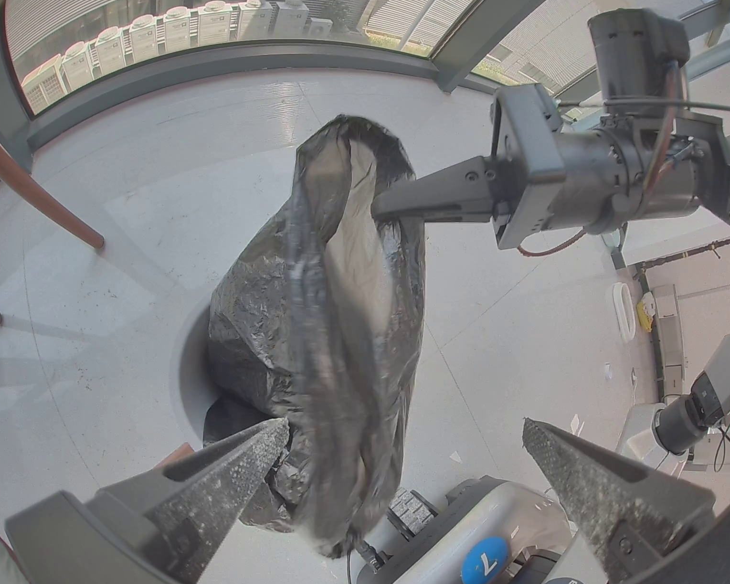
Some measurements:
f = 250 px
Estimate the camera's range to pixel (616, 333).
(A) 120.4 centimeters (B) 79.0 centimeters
A

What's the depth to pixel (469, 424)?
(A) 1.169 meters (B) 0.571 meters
B

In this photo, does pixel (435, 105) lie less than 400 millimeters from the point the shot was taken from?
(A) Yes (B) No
B

